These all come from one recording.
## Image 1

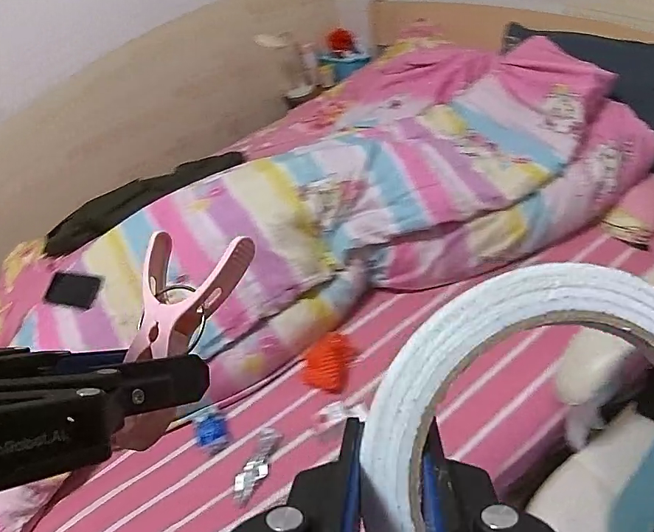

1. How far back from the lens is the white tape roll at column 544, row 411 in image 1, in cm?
60.4 cm
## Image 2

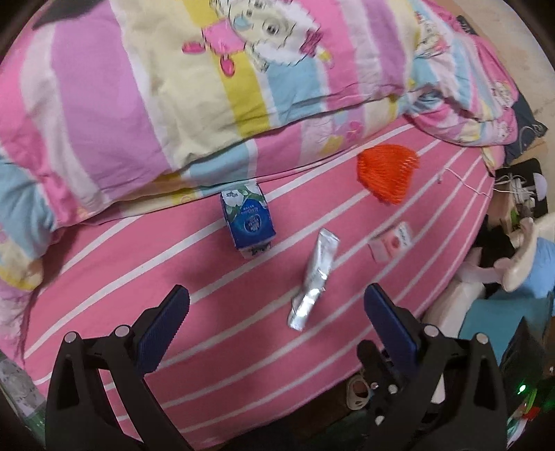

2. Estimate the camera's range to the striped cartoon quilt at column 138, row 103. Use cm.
12.0 cm
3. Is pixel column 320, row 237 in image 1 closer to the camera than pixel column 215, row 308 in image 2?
no
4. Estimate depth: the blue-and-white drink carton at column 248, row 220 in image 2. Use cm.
25.3 cm
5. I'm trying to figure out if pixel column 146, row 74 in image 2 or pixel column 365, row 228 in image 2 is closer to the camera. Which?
pixel column 146, row 74 in image 2
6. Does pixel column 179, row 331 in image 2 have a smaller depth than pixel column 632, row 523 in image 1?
yes
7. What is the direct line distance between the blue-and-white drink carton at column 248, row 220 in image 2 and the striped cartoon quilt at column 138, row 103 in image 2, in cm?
17.6 cm
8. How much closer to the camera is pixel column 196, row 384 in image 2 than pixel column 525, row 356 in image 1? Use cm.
45.1 cm
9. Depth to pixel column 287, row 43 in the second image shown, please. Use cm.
14.4 cm
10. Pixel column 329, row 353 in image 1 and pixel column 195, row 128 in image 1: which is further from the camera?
pixel column 195, row 128 in image 1
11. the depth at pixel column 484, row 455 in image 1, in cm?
57.9 cm
